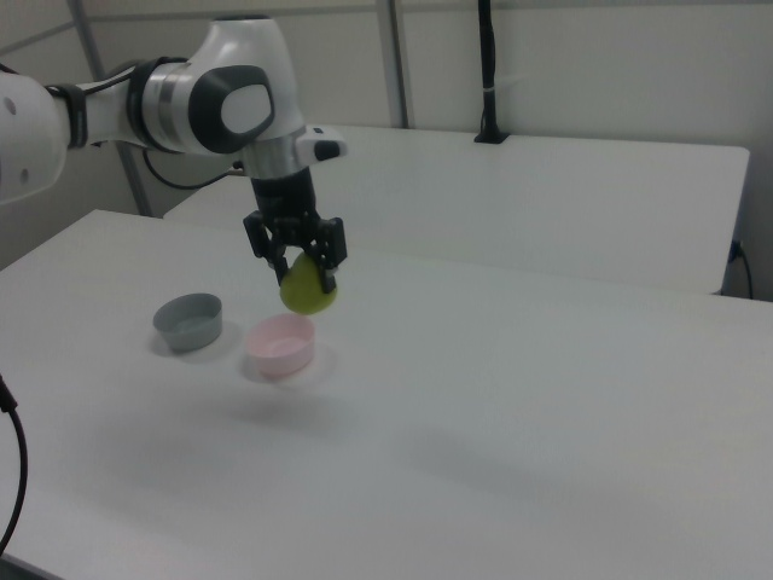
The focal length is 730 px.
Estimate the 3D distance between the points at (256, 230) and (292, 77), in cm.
21.5
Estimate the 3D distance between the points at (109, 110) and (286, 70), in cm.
19.8
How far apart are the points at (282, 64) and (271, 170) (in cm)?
12.2
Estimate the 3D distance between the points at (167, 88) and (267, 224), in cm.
23.9
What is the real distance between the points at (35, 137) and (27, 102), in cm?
2.9
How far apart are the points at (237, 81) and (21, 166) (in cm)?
25.1
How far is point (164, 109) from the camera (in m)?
0.76
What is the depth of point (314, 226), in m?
0.92
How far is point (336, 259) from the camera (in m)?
0.93
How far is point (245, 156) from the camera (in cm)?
86.7
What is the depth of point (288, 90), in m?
0.84
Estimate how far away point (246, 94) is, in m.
0.77
